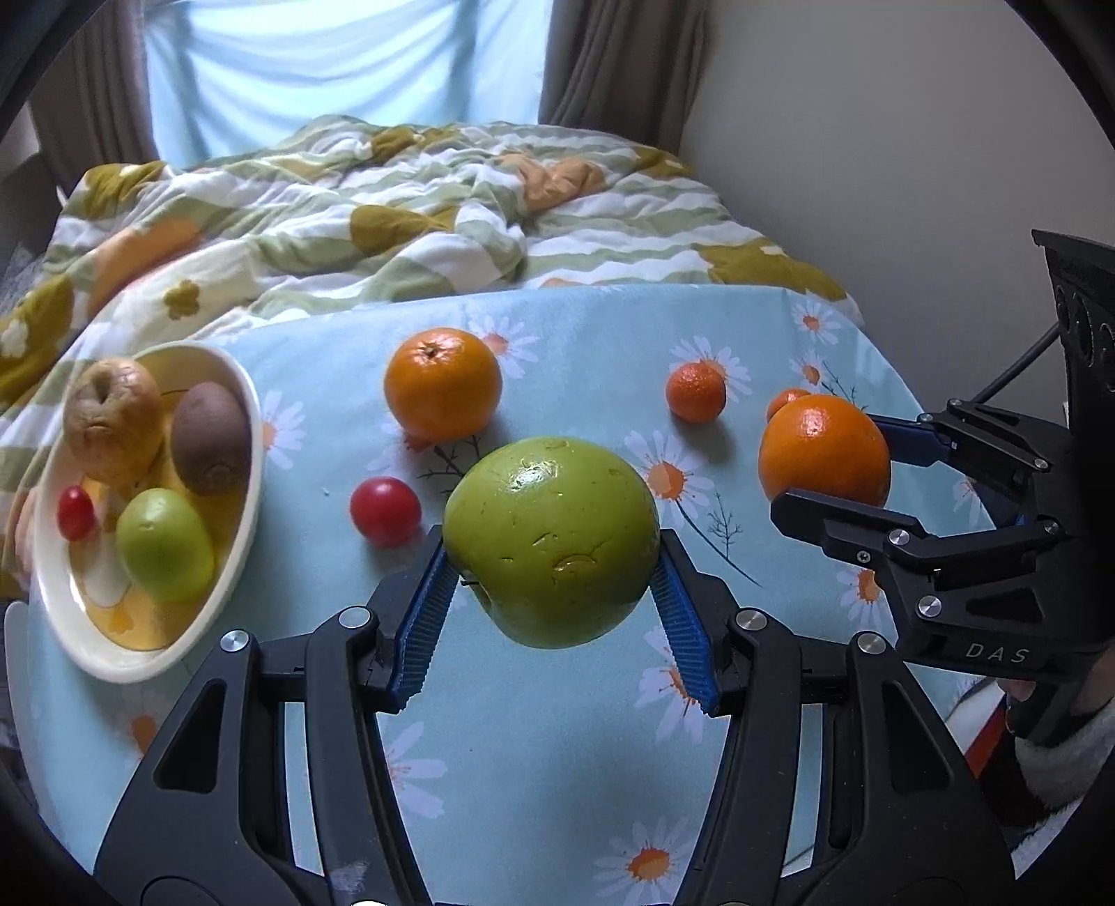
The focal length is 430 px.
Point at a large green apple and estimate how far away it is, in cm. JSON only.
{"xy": [551, 541], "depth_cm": 8.5}
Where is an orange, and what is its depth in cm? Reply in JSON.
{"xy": [824, 450], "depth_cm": 12.7}
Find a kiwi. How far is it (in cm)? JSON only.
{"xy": [211, 438], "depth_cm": 15.6}
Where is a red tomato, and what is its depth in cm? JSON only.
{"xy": [385, 511], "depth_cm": 17.2}
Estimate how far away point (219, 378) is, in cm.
18.6
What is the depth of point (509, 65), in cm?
101.6
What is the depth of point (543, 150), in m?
0.884
